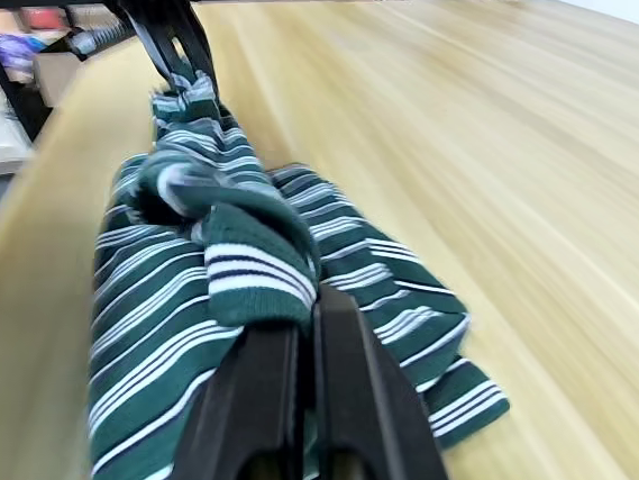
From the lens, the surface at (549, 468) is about 0.137 m away.
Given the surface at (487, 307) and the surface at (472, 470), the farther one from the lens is the surface at (487, 307).
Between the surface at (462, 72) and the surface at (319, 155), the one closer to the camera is the surface at (319, 155).
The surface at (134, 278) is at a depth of 0.161 m.
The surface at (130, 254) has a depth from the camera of 0.173 m.
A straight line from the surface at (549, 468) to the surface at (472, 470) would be 0.033 m long.
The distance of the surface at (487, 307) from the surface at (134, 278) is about 0.189 m.
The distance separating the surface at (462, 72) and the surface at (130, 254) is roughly 0.479 m.
